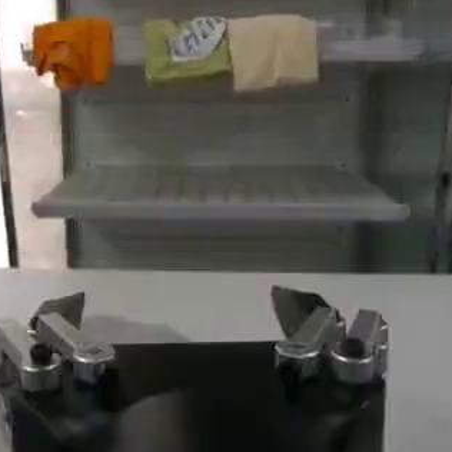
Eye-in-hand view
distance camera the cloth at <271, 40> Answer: 103.4 cm
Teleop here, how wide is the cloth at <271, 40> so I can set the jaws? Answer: 19.0 cm
